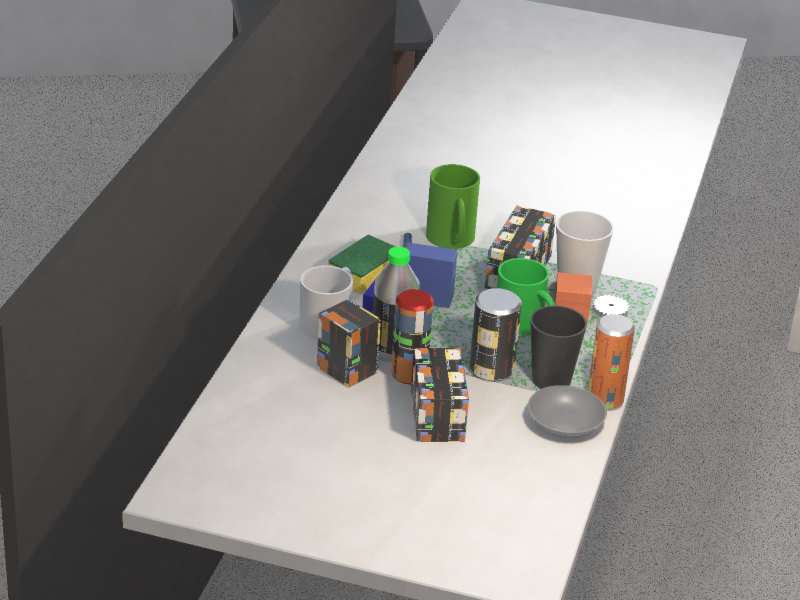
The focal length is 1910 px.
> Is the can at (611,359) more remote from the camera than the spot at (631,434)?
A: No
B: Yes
A
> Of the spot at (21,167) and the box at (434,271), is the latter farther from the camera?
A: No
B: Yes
A
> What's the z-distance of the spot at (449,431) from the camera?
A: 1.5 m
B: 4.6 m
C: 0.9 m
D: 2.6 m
D
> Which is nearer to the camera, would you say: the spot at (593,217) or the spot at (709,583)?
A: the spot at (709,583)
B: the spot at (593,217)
B
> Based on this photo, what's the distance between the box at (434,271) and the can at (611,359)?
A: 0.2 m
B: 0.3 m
B
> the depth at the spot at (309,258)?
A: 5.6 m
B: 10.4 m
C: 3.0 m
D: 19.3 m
C
